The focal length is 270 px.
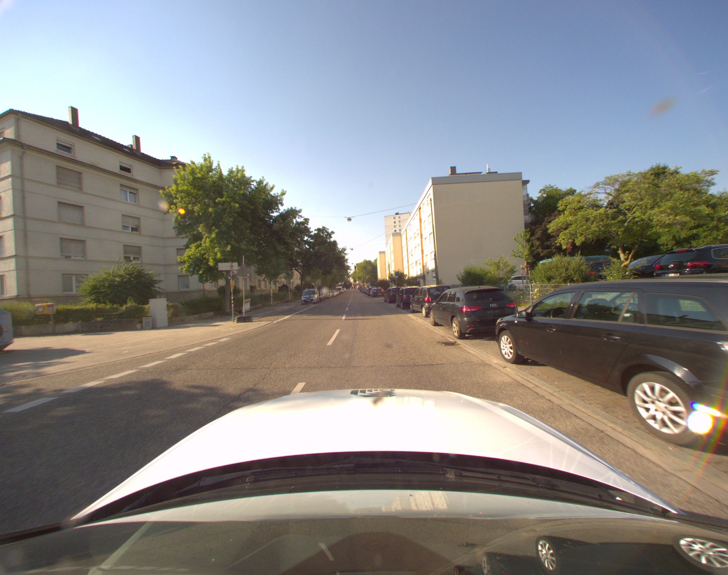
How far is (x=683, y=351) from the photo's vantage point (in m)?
2.35

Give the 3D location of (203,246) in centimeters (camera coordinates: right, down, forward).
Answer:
(-1155, -268, 1900)

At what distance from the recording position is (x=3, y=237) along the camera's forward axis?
69.7 ft

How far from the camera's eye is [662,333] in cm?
253

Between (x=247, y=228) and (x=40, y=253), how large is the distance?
17824 millimetres

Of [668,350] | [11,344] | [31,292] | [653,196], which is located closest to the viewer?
[668,350]

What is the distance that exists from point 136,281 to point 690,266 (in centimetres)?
2775

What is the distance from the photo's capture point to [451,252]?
3748 cm

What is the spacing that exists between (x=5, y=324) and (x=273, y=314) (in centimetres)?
1256

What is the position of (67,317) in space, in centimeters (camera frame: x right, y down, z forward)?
(-1414, 149, 1276)

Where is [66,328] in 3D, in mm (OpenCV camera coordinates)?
(-13971, 1946, 12579)

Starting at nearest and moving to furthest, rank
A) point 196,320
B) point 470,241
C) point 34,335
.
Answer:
point 34,335 → point 196,320 → point 470,241

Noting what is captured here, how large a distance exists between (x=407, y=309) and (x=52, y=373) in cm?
1625

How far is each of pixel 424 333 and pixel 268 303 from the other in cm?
2566

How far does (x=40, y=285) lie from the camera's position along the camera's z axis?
2152 cm

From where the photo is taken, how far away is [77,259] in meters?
23.9

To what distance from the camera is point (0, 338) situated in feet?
28.3

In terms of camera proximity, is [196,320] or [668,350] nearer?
[668,350]

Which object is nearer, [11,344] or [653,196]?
[11,344]

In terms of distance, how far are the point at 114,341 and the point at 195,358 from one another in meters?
6.61

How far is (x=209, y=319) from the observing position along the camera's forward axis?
18.3 m

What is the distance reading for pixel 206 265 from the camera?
699 inches

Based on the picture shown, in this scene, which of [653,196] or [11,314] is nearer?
[11,314]
